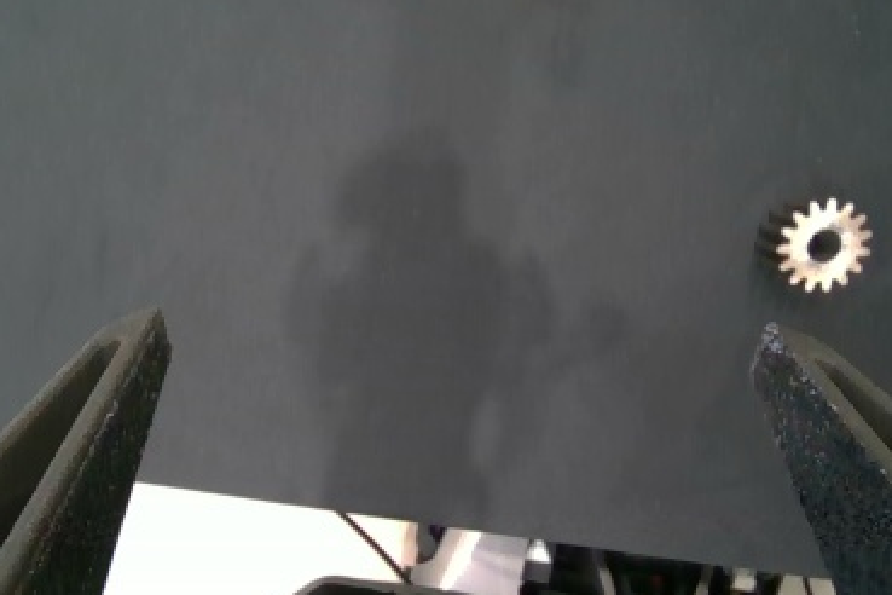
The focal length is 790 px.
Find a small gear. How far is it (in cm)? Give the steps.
Location: (813, 238)
Edge pixels: (766, 256), (868, 237)
Span in the image = √((868 - 766)² + (256 - 237)²) = 104 px
Real span ≈ 4.5 cm
Depth = focal length × real span / span in the image = 790 × 4.5 / 104 = 34.2 cm
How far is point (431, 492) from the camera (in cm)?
41.9
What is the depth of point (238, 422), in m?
0.41
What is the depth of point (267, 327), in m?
0.40
